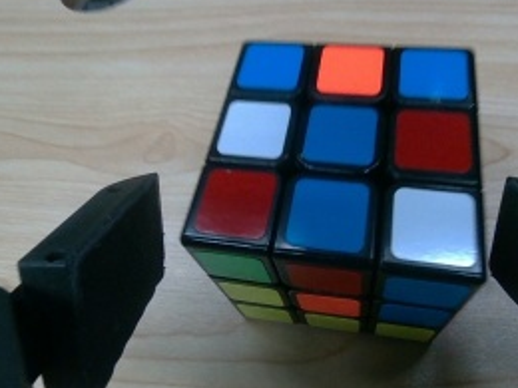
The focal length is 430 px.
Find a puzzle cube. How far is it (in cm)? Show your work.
Location: (333, 233)
Opposite edges: (198, 185), (480, 196)
Size in pixels = sqrt((480 - 198)^2 + (196 - 185)^2) = 282 px
Actual size: about 5.0 cm
Depth = focal length * actual size / size in pixels = 430 * 5.0 / 282 = 7.6 cm
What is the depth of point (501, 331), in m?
0.119
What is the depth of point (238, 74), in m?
0.095
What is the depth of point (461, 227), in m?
0.075
